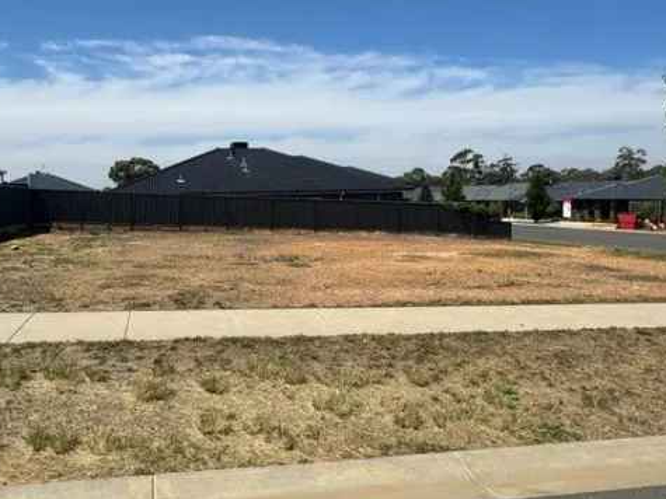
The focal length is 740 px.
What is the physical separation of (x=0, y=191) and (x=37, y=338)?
67.0ft

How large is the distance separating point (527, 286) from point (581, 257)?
10.6 meters

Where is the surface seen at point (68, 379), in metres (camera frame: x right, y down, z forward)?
(-2.38, 1.17, 6.58)

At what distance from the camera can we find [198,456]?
5.01 metres

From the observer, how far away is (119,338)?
8.31m

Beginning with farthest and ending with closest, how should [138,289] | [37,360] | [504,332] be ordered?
[138,289]
[504,332]
[37,360]

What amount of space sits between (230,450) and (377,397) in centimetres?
173

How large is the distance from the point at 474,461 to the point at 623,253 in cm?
2400

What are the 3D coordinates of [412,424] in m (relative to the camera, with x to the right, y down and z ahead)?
(0.61, 1.34, 5.83)

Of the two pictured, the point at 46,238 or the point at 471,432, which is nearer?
the point at 471,432

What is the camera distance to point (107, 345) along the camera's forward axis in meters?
7.93

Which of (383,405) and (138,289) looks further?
(138,289)

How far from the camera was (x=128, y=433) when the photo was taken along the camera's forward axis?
17.5ft

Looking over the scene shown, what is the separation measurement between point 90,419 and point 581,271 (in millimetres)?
14891

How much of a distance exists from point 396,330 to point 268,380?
2.86 metres

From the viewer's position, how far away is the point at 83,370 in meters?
6.88

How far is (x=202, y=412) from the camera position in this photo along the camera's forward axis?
584 cm

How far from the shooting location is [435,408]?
6.25 m

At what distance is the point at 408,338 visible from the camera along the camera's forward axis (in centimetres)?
885

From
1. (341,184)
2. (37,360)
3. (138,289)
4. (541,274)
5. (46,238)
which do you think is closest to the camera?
(37,360)

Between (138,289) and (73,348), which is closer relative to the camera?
(73,348)

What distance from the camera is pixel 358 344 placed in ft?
27.9

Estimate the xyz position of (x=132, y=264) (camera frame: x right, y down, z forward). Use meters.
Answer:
(-4.70, 0.35, 17.16)
